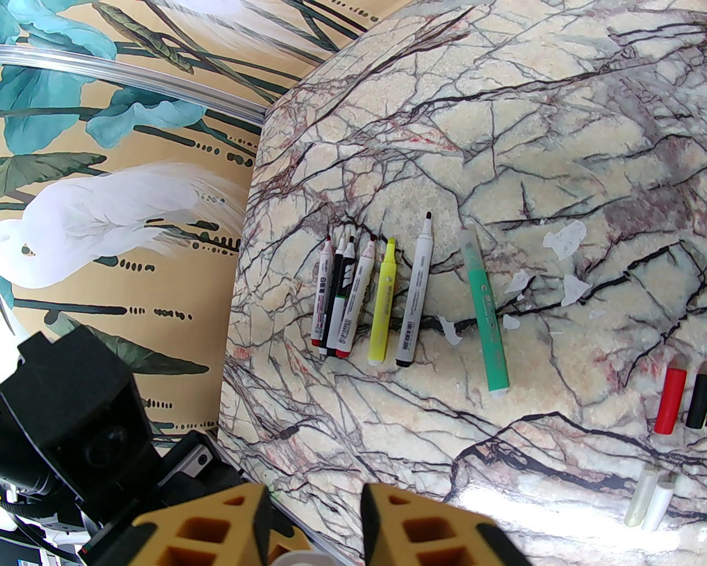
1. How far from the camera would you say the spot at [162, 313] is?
0.691 metres
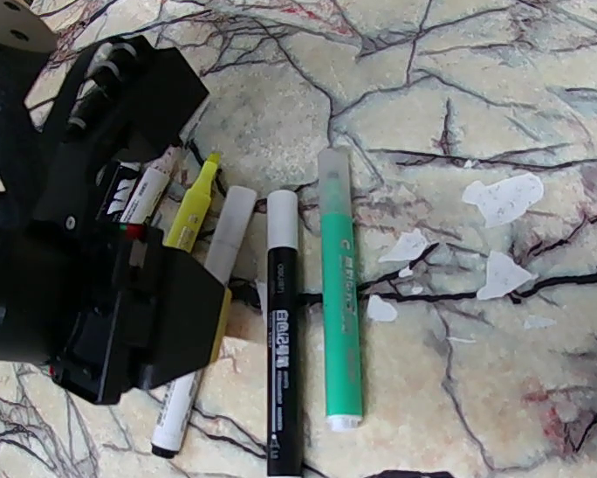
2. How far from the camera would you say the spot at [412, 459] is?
0.224 metres
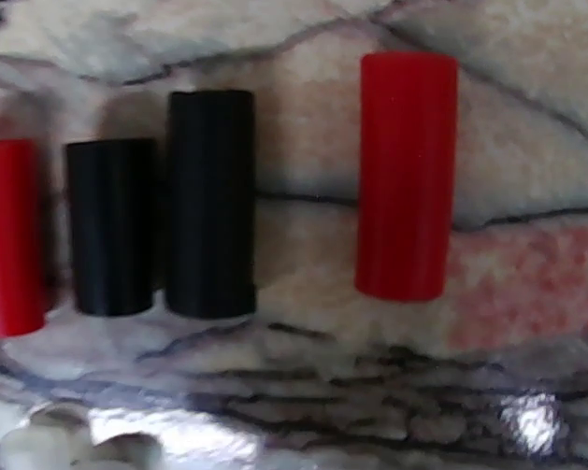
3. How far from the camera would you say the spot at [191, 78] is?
0.111 metres
